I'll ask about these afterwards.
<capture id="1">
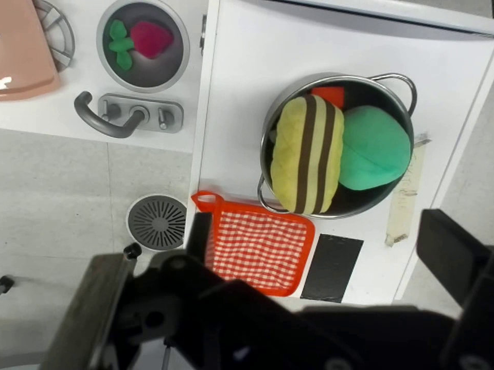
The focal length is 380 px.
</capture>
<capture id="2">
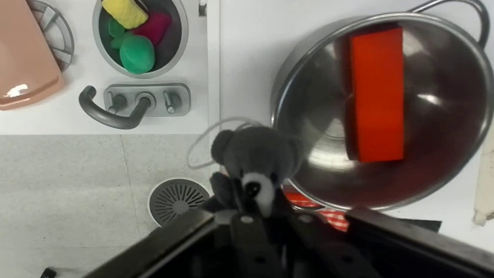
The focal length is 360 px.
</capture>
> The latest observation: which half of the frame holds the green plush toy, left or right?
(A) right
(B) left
(B)
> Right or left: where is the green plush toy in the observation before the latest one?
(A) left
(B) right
(B)
